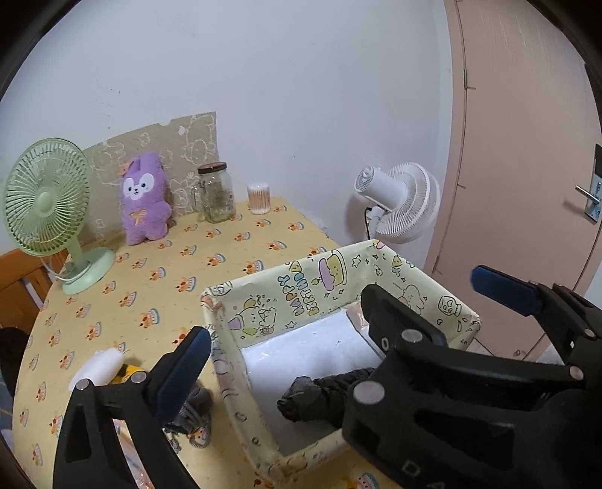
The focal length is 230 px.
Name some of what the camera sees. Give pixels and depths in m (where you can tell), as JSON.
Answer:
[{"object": "box liner", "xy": [301, 350], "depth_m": 0.241}, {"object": "door", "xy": [526, 151]}]

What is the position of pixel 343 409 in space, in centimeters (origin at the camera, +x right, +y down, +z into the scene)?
(3.1, 11.3, 15.2)

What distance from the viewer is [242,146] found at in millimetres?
578

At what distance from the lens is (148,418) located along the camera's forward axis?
4.7 cm

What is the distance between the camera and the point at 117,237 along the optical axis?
49.4 cm

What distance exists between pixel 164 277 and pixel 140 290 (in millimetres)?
52

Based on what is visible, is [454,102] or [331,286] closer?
[331,286]

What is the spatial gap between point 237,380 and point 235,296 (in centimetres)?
8.1

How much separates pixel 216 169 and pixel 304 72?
0.411 m

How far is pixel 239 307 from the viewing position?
0.206 metres

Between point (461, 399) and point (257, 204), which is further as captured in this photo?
point (257, 204)

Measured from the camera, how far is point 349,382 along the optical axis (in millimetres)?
181

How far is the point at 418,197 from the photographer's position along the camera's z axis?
625 millimetres

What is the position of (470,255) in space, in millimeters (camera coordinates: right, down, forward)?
(845, -41, 958)

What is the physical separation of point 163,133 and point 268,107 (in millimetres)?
300

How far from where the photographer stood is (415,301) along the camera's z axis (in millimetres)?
210

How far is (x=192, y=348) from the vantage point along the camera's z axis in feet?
0.295

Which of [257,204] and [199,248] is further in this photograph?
[257,204]
